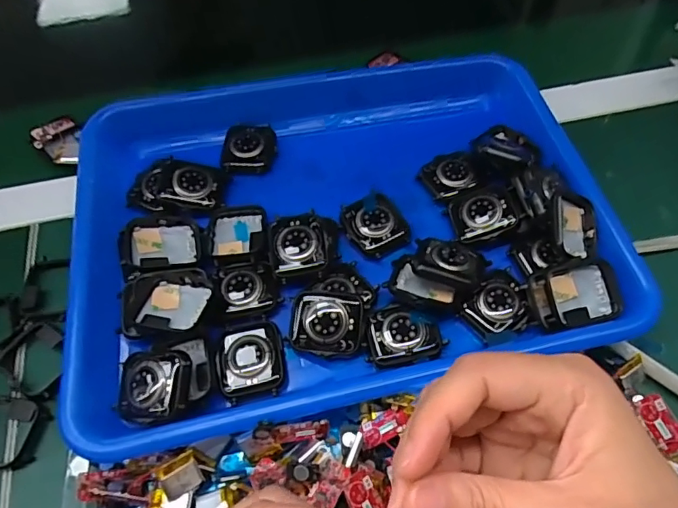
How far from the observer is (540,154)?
0.35 meters

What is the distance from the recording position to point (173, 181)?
338 millimetres

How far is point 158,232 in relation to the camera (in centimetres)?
32.4

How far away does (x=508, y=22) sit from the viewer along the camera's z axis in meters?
2.04

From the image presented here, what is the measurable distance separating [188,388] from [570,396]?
0.19 metres

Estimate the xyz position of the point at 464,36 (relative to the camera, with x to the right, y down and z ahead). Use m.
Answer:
(0.545, -0.941, 2.144)

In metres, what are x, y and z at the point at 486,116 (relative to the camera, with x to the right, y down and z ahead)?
(0.113, -0.106, 0.379)

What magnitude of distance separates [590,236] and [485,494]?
20.6cm

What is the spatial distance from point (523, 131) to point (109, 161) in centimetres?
29.4

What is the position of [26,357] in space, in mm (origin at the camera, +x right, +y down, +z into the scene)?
(-191, 63, 324)

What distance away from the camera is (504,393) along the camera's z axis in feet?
0.55

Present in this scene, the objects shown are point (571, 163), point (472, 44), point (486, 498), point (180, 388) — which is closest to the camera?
point (486, 498)

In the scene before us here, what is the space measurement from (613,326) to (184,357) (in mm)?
240

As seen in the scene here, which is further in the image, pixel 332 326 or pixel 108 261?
pixel 108 261

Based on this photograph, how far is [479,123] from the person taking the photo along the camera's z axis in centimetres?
37.5

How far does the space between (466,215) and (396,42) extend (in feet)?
7.02

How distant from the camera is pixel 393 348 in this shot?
0.28 meters

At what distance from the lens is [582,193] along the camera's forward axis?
1.053 ft

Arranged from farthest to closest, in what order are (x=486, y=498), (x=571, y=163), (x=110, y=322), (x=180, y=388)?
(x=571, y=163), (x=110, y=322), (x=180, y=388), (x=486, y=498)

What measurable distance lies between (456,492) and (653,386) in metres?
0.20

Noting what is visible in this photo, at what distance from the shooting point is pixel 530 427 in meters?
0.18

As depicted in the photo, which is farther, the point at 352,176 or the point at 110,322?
the point at 352,176
